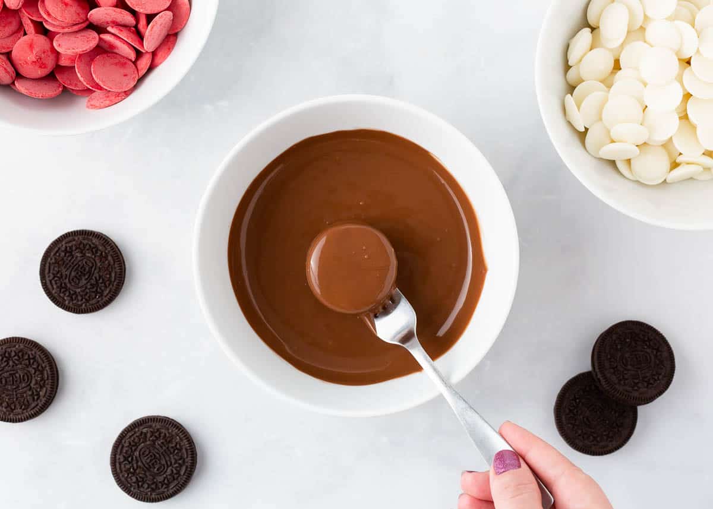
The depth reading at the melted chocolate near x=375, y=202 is 49 cm.
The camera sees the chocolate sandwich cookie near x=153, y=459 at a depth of 52 cm.
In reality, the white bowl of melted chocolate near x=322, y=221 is 16 cm wide.
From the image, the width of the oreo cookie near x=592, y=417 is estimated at 4 cm.
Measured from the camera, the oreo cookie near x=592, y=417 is 52 cm away.
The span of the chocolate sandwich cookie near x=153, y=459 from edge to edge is 4 cm.
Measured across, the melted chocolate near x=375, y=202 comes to 13 cm.
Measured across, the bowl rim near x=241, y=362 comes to 15 cm.
